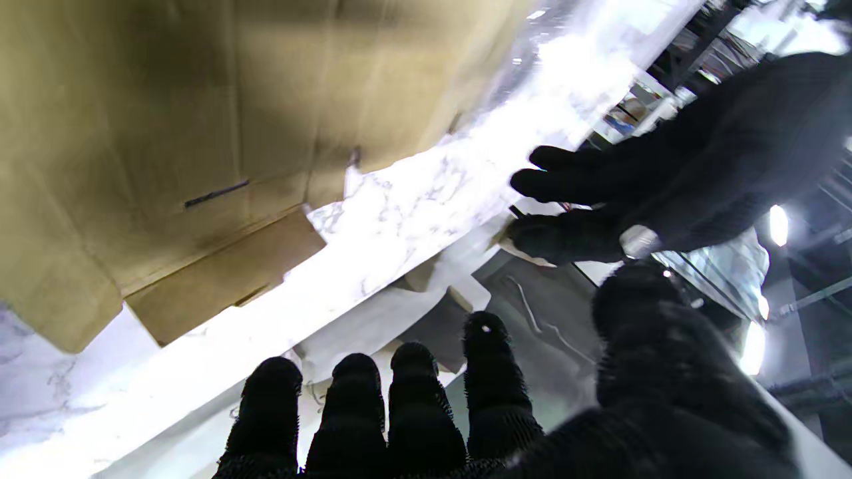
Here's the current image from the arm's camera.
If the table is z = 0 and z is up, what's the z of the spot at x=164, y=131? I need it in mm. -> 0
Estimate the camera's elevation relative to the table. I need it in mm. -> 116
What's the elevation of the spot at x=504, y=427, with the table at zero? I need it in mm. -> 142
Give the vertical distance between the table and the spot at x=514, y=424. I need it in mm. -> 143
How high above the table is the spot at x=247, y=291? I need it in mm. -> 31
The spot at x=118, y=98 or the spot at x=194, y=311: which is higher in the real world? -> spot at x=194, y=311
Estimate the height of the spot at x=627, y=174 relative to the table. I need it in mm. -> 118
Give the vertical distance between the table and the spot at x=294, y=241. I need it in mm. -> 18
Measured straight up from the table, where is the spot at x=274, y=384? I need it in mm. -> 92
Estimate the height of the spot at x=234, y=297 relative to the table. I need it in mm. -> 31
